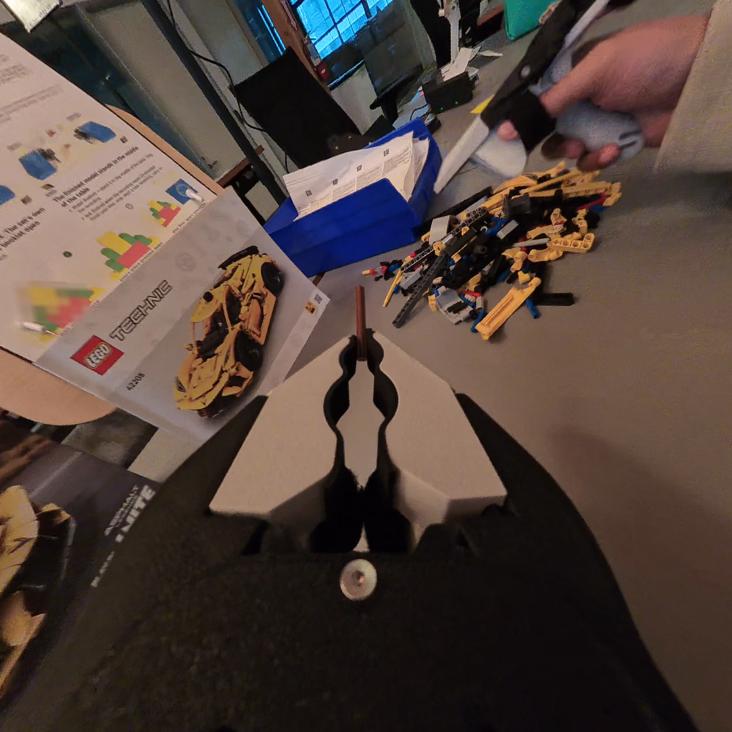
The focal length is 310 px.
Query: Give the depth of point [625, 302] relative to the camera. [centimetres] Leave out the unit.
Result: 23.3
Query: Find the distance between point [615, 75] and the camera. [centimetres] Leave out the unit.
Result: 20.8
Query: I wonder if point [712, 598] is further away from the camera than point [508, 385]. Reply YES or NO.
Result: NO.
Query: Measure how far point [132, 118] and point [508, 385] are from each other. [centimetres] Leave out the unit.
Result: 53.0
Query: Verify: point [132, 118] has smaller depth from the camera than point [266, 32]. Reply YES or NO.
Result: YES.
Query: What's the range from the camera to point [278, 258] (centimetres)? Leave out the unit.
Result: 42.3
